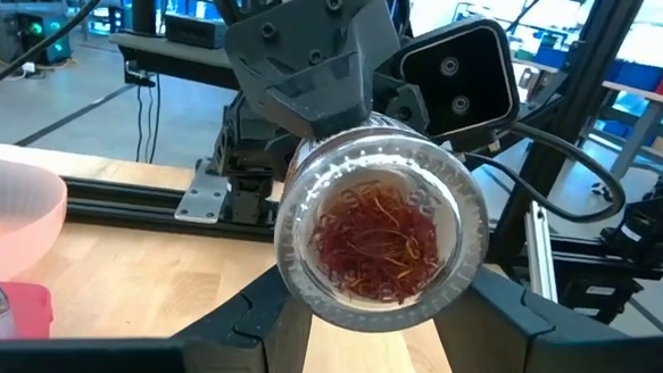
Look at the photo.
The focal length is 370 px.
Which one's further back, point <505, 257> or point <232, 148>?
point <505, 257>
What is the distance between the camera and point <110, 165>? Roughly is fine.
approximately 55 cm
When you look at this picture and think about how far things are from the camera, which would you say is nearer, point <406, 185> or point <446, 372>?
point <406, 185>
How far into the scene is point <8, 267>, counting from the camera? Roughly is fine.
approximately 31 cm
